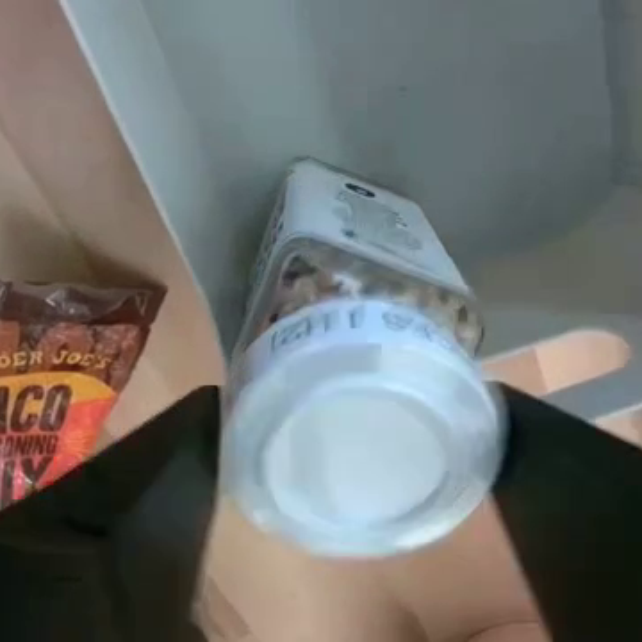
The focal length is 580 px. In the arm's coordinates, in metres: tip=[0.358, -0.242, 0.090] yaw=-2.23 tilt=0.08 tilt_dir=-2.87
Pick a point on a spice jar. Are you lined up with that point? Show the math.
Spice jar: pixel (364, 434)
Spot straight below the gripper: (364, 417)
Error right in the picture ≈ -0.003 m
Error up in the picture ≈ 0.008 m (measured parallel to the ground, though from here the point appears below the landing spot)
Picture right, in the arm's axes = (cos(yaw), sin(yaw)) = (cos(-2.23), sin(-2.23)) = (-0.612, -0.790)
Picture up, in the arm's axes = (-sin(yaw), cos(yaw)) = (0.790, -0.612)
Move = error right × picture right + error up × picture up = -0.003 × (-0.612, -0.790) + 0.008 × (0.790, -0.612) = (0.008, -0.003) m
Goal = tip + move = (0.358, -0.242) + (0.008, -0.003) = (0.366, -0.245) m
Length of the move = √(0.008² + (-0.003)²) = 0.009 m
Lined up (within 0.02 m)? 0.009 < 0.02, so yes
